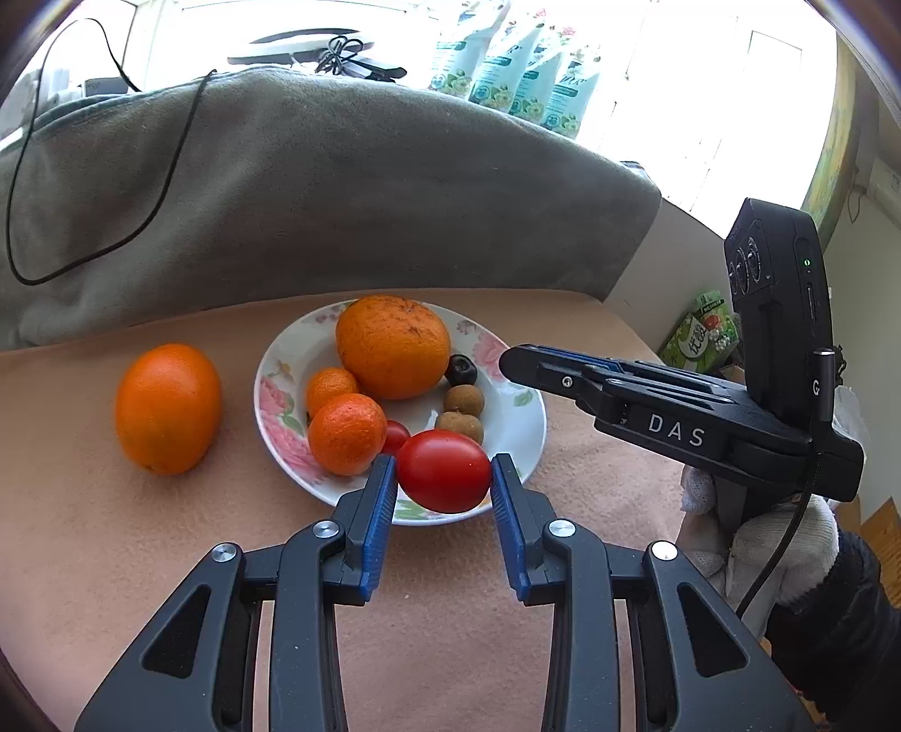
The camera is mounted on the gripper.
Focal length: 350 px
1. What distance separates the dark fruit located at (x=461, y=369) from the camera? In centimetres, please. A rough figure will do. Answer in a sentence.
The camera sees the dark fruit located at (x=461, y=369) at a depth of 23 cm.
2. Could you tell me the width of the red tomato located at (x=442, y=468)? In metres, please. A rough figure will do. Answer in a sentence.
The red tomato located at (x=442, y=468) measures 0.03 m across.
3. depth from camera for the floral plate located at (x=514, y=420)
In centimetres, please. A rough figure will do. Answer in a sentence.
The z-distance from the camera to the floral plate located at (x=514, y=420) is 22 cm.
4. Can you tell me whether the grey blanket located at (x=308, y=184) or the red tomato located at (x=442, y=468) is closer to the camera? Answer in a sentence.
Of the two, the grey blanket located at (x=308, y=184) and the red tomato located at (x=442, y=468), the one nearest the camera is the red tomato.
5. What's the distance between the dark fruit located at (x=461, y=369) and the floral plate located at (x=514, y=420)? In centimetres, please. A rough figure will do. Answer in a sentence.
The dark fruit located at (x=461, y=369) and the floral plate located at (x=514, y=420) are 5 cm apart.
